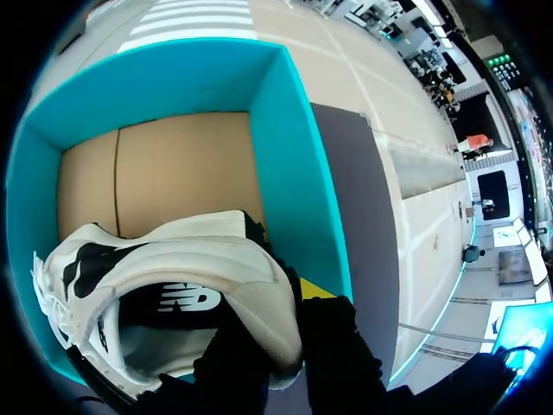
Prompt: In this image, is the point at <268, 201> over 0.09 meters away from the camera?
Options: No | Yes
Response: Yes

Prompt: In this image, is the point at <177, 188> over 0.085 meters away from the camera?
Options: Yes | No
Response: Yes

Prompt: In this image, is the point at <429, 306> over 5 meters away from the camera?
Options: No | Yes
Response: No

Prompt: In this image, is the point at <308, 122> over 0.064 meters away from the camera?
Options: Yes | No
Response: Yes

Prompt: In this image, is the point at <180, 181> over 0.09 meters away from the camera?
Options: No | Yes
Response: Yes

